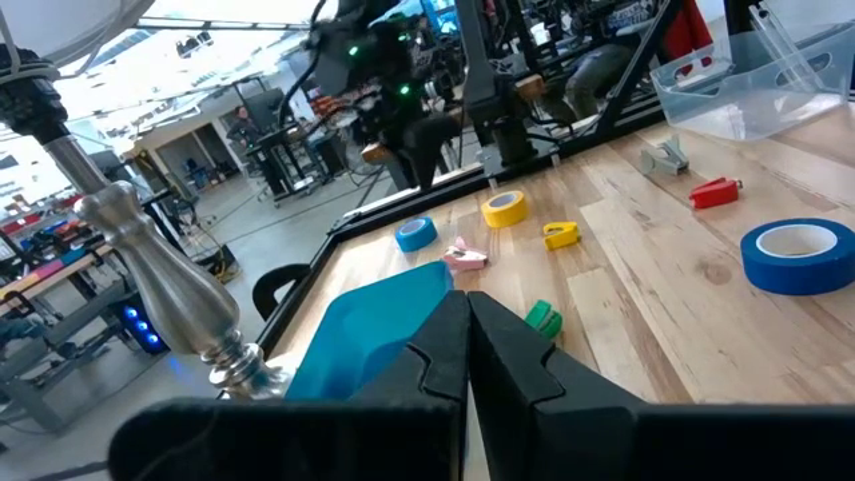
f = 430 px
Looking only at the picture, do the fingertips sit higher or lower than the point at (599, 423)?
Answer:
The fingertips are higher in the picture.
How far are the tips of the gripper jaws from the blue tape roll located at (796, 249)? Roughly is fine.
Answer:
The fingertips are 32 centimetres from the blue tape roll located at (796, 249).
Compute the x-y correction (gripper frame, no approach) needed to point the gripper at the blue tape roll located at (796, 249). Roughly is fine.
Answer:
The sideways and vertical offset from the gripper's axis to the blue tape roll located at (796, 249) is 25 centimetres right and 5 centimetres down.
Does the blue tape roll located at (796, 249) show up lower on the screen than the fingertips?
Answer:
No.
